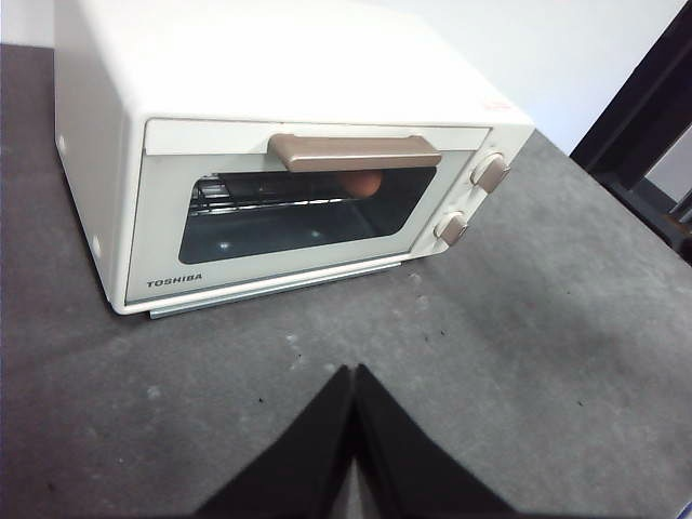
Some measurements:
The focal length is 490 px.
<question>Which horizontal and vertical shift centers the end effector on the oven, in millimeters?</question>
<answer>Left by 39 mm; up by 28 mm</answer>
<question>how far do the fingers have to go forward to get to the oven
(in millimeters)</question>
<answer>Roughly 201 mm</answer>
